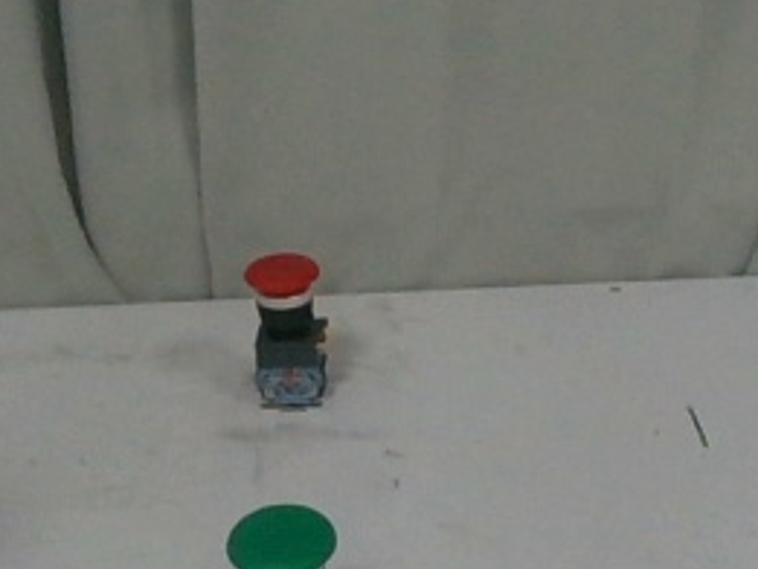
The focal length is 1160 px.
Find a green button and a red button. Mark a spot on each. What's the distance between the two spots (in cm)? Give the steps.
Green button: pixel (283, 544), depth ≈ 41.2 cm
Red button: pixel (283, 274), depth ≈ 58.6 cm
Offset across the image ≈ 11.2 cm
Depth offset = 58.6 - 41.2 = 17.4 cm
Total distance = √(offset across the image² + depth offset²) = √(11.2² + 17.4²) = 20.7 cm
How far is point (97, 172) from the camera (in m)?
0.659
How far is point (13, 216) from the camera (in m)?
0.672
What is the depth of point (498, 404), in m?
0.614
